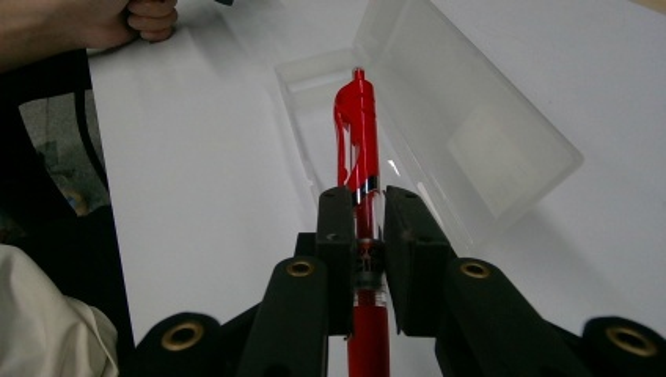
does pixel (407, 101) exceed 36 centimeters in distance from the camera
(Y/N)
N

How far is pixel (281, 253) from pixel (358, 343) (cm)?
roughly 13.5 centimeters

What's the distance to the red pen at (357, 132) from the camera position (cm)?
roughly 10.6 centimeters

